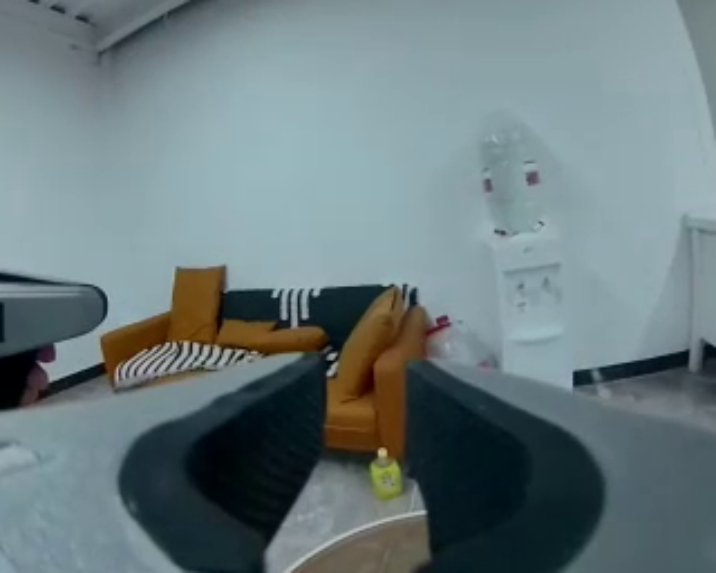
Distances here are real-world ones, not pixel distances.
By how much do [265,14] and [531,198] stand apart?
1.952m

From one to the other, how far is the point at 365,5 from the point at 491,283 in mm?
1694

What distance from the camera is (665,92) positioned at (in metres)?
1.152

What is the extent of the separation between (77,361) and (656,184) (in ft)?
13.076

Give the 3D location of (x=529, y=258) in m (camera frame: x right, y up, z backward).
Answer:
(0.707, 0.090, -1.330)

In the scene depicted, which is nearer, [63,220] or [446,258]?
[446,258]

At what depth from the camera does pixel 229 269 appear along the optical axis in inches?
85.59

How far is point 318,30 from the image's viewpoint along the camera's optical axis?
1.595m

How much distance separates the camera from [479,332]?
176.8 cm

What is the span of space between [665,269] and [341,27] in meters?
2.206

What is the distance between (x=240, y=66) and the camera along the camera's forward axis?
180.5 centimetres

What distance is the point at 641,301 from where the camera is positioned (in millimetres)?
1473

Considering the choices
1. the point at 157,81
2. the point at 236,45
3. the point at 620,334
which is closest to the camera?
the point at 620,334

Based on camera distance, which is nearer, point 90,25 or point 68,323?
point 68,323

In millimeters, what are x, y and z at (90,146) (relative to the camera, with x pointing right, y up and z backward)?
(-2291, 1041, -2259)

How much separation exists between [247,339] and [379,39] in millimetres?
1843

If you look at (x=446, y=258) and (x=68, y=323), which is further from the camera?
(x=446, y=258)

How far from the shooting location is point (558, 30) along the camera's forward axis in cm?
122.9

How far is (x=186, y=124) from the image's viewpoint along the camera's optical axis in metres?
2.038

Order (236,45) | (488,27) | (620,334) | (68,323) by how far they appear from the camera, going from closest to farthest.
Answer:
(68,323) < (488,27) < (620,334) < (236,45)

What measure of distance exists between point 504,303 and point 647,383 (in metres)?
0.997

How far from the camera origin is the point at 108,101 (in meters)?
2.275

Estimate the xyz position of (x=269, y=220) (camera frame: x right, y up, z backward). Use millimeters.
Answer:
(-537, 384, -1992)
